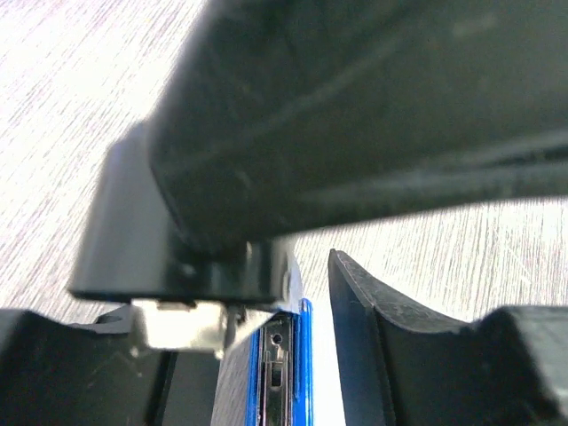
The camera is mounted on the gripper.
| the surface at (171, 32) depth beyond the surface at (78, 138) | 40 mm |
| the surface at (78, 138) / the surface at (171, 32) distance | 104 mm |
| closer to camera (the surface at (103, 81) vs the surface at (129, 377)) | The surface at (129, 377) |
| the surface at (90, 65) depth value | 228 mm |
